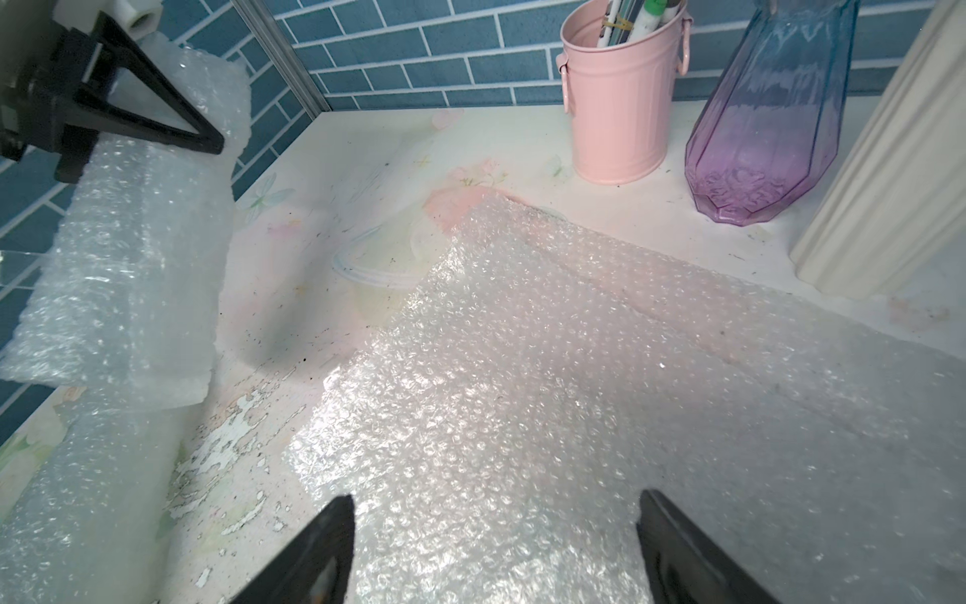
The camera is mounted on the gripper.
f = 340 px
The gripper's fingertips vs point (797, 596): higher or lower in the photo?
higher
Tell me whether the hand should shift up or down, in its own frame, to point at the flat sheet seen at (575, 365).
down
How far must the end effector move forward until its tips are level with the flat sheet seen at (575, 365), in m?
0.148 metres
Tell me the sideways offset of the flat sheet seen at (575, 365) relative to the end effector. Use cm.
6.4 centimetres right
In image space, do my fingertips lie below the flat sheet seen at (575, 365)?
yes
